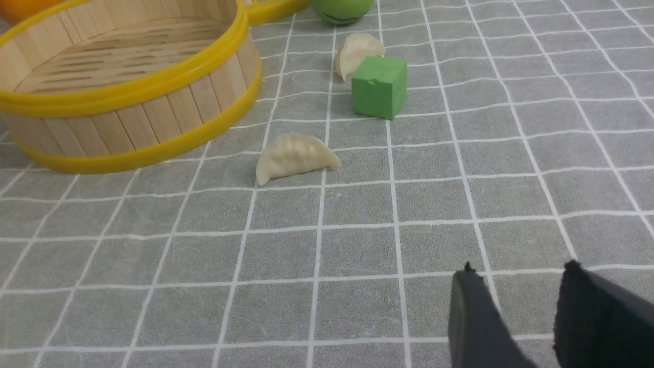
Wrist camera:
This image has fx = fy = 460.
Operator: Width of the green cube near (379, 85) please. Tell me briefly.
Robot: 44 millimeters or so.
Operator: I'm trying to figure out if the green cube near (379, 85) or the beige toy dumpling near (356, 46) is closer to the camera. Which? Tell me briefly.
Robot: It looks like the green cube is nearer.
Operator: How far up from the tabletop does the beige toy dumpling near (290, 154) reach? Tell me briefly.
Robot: Its top is 25 millimeters up.
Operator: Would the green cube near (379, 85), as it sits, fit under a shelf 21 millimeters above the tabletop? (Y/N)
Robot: N
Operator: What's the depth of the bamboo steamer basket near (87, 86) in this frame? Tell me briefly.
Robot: Depth: 410 millimeters.
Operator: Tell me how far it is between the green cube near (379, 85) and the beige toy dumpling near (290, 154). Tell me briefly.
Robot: About 90 millimeters.
